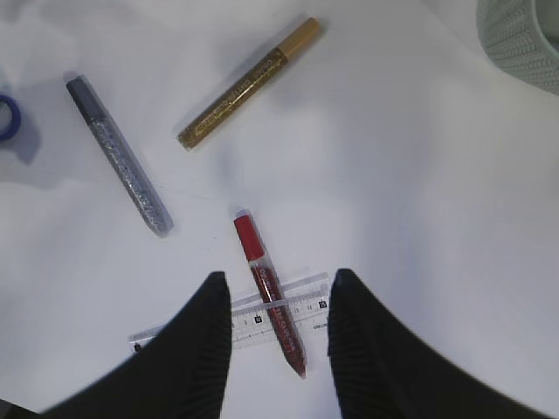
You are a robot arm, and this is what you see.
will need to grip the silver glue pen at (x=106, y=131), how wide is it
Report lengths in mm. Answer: 18
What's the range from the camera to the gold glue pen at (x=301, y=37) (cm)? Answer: 30.4
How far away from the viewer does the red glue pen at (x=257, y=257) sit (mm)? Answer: 319
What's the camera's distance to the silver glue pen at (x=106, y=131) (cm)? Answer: 31.5
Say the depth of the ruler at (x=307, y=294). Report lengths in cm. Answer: 32.3
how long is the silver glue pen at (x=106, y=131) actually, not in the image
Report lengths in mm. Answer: 132
